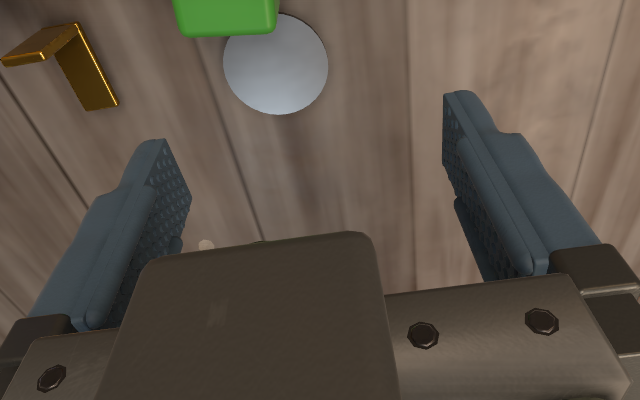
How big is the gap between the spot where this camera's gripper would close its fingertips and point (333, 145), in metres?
0.193

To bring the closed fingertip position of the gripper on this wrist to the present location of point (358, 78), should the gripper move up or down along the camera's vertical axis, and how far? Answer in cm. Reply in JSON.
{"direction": "up", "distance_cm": 6.8}

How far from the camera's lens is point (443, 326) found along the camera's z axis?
0.223ft

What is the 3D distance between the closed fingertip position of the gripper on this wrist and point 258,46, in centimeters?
16.3

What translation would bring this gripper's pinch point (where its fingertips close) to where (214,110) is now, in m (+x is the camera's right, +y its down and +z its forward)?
(-0.074, -0.048, 0.168)

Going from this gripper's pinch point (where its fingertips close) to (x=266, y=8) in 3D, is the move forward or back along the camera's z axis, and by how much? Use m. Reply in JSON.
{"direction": "forward", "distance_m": 0.076}

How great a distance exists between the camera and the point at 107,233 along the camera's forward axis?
0.378 ft

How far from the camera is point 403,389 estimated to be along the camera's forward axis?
0.062 metres

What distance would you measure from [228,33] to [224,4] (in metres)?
0.015

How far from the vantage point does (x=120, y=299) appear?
11.0cm

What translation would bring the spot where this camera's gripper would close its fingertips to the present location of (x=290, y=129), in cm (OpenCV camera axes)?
(-1.8, -3.6, 18.0)

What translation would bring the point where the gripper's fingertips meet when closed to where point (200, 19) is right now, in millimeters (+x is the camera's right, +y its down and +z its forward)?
(-60, -79, 78)

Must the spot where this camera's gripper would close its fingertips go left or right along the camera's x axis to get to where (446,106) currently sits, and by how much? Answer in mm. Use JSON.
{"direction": "right", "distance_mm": 45}

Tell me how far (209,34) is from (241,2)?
26mm

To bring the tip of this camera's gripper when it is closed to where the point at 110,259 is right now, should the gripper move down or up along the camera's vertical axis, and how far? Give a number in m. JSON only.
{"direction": "down", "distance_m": 0.033}

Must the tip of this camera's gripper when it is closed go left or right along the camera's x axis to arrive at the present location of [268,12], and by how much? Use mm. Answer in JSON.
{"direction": "left", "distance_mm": 23}

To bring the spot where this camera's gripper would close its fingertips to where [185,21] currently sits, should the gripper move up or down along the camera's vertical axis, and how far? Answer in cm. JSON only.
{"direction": "up", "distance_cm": 7.8}

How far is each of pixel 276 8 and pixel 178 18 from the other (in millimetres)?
54

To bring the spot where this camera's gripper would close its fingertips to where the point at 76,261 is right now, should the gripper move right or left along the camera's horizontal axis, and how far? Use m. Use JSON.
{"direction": "left", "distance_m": 0.056}

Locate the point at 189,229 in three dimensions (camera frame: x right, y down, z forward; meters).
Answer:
(-0.119, 0.027, 0.401)
